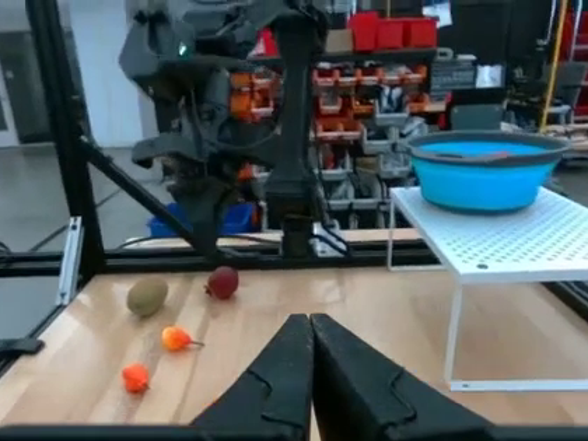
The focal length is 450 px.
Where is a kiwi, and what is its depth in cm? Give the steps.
Location: (146, 294)
Endpoints: (128, 297), (165, 297)
Apparent size = 165 - 128 = 37 px
Real size ~ 5.3 cm
Distance = focal length * real size / apparent size = 450 * 5.3 / 37 = 64.5 cm
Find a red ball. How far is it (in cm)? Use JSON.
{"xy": [221, 286], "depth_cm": 67.2}
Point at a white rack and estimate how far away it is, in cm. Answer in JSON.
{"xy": [555, 242], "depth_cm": 46.4}
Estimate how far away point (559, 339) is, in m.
0.538
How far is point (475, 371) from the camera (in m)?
0.492
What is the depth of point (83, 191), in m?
0.738
